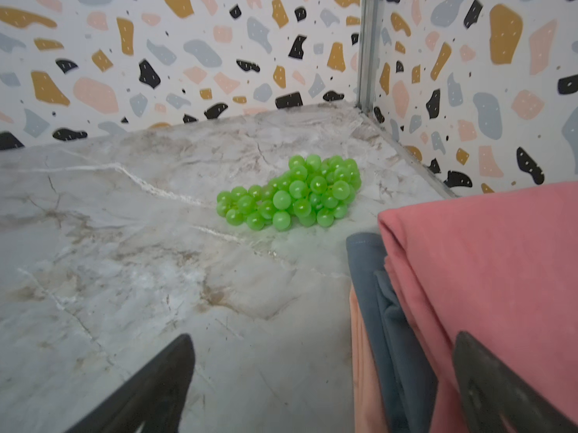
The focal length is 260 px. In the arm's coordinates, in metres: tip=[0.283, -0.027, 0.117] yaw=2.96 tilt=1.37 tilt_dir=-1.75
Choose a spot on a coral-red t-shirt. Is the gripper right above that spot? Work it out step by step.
Coral-red t-shirt: at (542, 281)
Spot straight below the gripper: (326, 431)
Error right in the picture ≈ 0.116 m
Error up in the picture ≈ 0.039 m
Picture right, in the arm's axes = (cos(yaw), sin(yaw)) = (cos(2.96), sin(2.96)) = (-0.984, 0.181)
Picture up, in the arm's axes = (-sin(yaw), cos(yaw)) = (-0.181, -0.984)
Move = error right × picture right + error up × picture up = 0.116 × (-0.984, 0.181) + 0.039 × (-0.181, -0.984) = (-0.121, -0.017) m
New position = tip + move = (0.283, -0.027) + (-0.121, -0.017) = (0.162, -0.044) m
Length of the move = √((-0.121)² + (-0.017)²) = 0.122 m
Lined up (within 0.02 m)? 0.122 ≥ 0.02, so no
